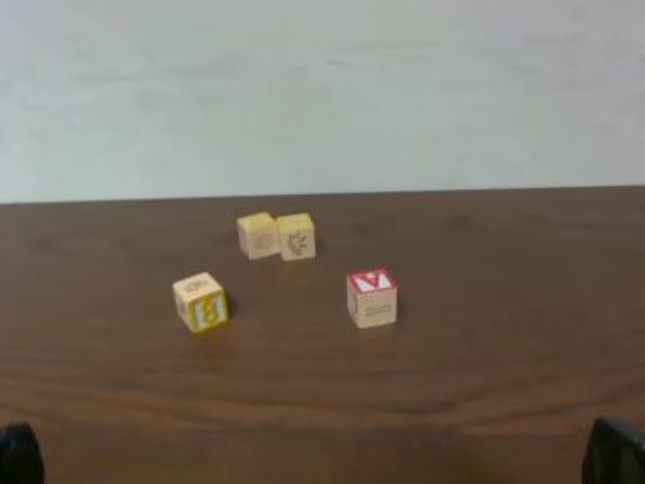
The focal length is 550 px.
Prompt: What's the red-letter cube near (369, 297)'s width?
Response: Approx. 0.035 meters.

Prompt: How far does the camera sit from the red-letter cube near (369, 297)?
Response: Approx. 0.387 meters.

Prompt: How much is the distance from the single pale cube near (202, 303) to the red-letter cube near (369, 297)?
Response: Approx. 0.121 meters.

